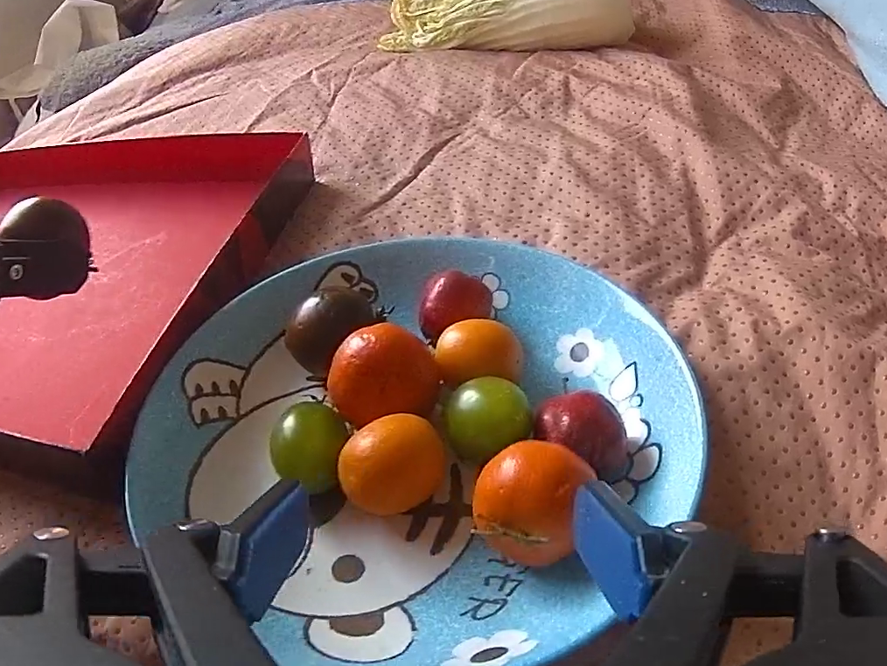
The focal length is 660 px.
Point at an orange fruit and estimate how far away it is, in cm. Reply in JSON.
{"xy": [527, 502], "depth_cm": 18.1}
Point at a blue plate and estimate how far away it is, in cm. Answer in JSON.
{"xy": [663, 354], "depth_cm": 23.0}
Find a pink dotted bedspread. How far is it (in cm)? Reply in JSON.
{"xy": [750, 187], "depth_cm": 31.2}
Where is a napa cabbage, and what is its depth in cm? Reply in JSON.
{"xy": [514, 8], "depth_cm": 45.4}
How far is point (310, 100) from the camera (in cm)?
45.5
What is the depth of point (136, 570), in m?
0.08
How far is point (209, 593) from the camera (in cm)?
7.4
